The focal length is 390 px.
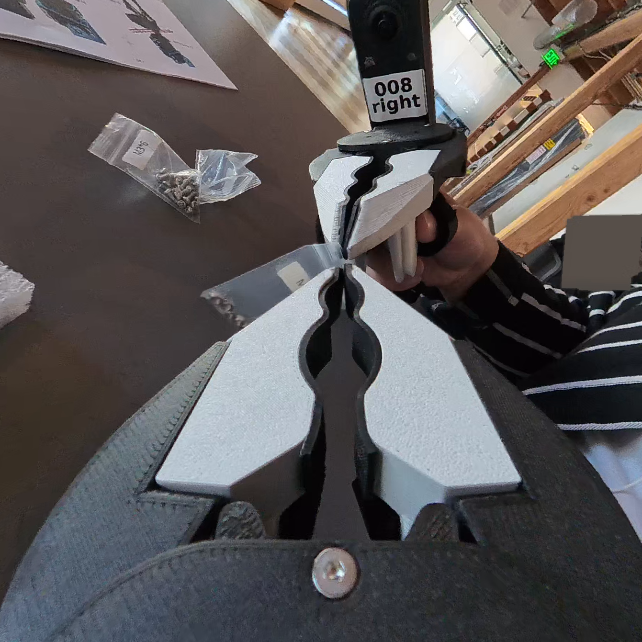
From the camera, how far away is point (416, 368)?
0.284ft

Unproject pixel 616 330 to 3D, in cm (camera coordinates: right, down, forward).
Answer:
(18.1, 0.5, 22.3)

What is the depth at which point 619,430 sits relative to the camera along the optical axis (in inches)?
7.22

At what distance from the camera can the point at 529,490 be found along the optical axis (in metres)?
0.063

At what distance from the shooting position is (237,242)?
0.234 metres

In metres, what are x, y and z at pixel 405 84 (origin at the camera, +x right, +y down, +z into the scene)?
(0.055, -0.150, 0.233)

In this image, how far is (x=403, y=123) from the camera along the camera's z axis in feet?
0.835

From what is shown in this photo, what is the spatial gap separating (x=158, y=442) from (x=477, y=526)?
57 millimetres

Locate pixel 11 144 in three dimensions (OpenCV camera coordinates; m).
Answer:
(-0.132, -0.076, 0.172)

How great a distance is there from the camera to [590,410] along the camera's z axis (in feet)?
0.628

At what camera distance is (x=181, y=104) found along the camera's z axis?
0.923 ft

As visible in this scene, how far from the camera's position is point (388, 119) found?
0.256m

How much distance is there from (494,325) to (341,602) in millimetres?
265

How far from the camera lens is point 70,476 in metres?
0.123

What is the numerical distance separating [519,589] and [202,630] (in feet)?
0.127
